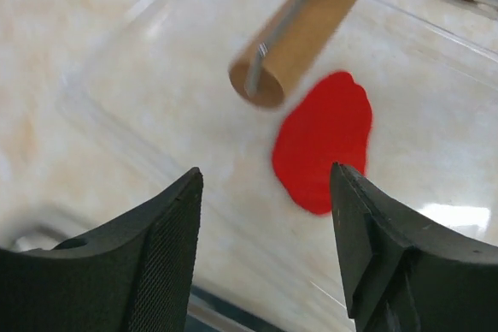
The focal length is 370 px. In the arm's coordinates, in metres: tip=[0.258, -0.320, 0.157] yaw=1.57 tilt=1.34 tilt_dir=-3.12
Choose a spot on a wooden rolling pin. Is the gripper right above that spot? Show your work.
Wooden rolling pin: pixel (274, 60)
Spot straight below the gripper: (289, 238)
Offset right in the picture ~ 0.003 m
Offset up in the picture ~ 0.045 m
Picture right, in the arm's axes = (cos(yaw), sin(yaw)) = (cos(1.57), sin(1.57)) = (0.001, 1.000)
Picture up, in the arm's axes = (-sin(yaw), cos(yaw)) = (-1.000, 0.001)
Move = offset right * picture right + offset up * picture up = 0.003 * (0.001, 1.000) + 0.045 * (-1.000, 0.001) = (-0.045, 0.003) m
Target = tip + move = (0.258, -0.320) + (-0.045, 0.003) = (0.213, -0.317) m
Distance to move = sqrt((-0.045)**2 + 0.003**2) = 0.045 m
Lined up (within 0.02 m)? 0.045 >= 0.02, so no
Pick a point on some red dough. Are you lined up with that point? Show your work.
Red dough: pixel (322, 139)
Spot straight below the gripper: (289, 238)
Offset right in the picture ~ 0.030 m
Offset up in the picture ~ 0.079 m
Picture right, in the arm's axes = (cos(yaw), sin(yaw)) = (cos(1.57), sin(1.57)) = (0.001, 1.000)
Picture up, in the arm's axes = (-sin(yaw), cos(yaw)) = (-1.000, 0.001)
Move = offset right * picture right + offset up * picture up = 0.030 * (0.001, 1.000) + 0.079 * (-1.000, 0.001) = (-0.079, 0.030) m
Target = tip + move = (0.258, -0.320) + (-0.079, 0.030) = (0.179, -0.290) m
Distance to move = sqrt((-0.079)**2 + 0.030**2) = 0.085 m
Lined up (within 0.02 m)? 0.085 >= 0.02, so no
